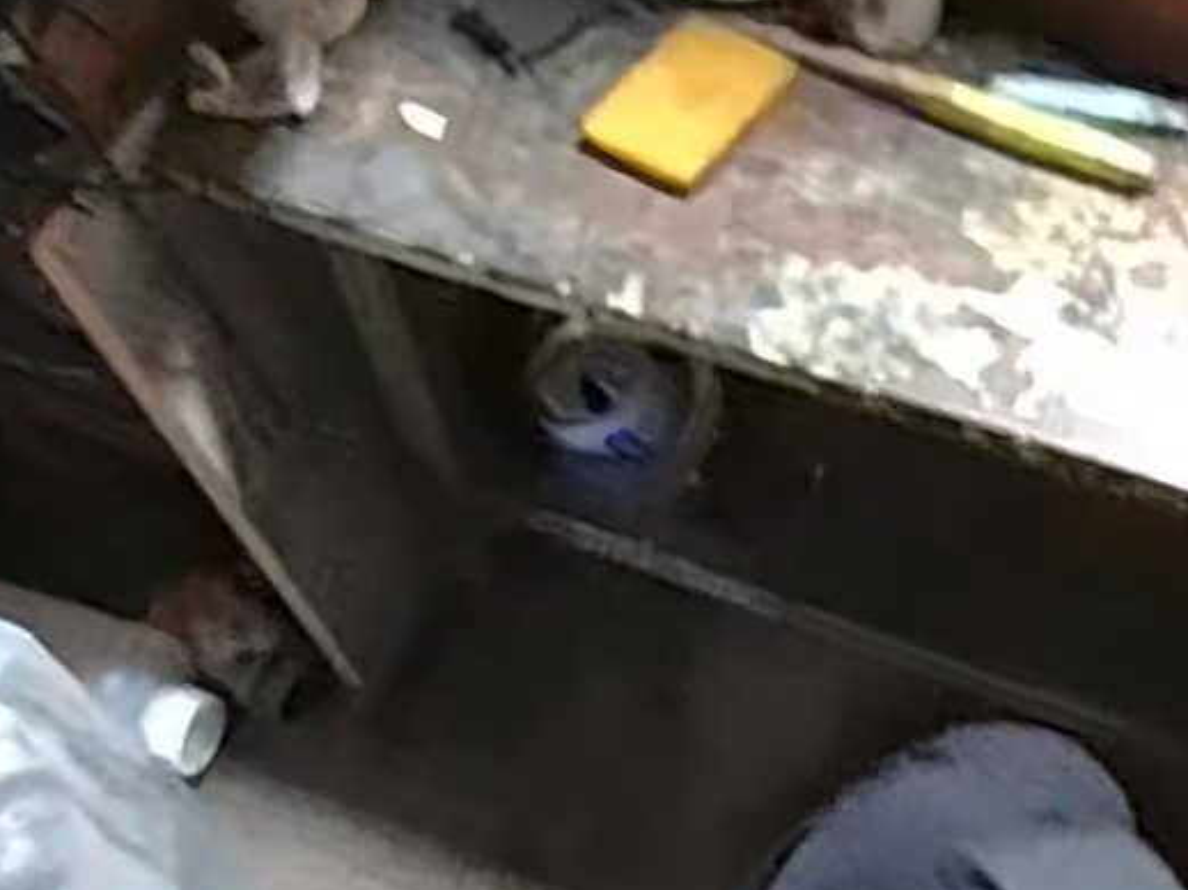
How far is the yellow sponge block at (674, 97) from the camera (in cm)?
63.1
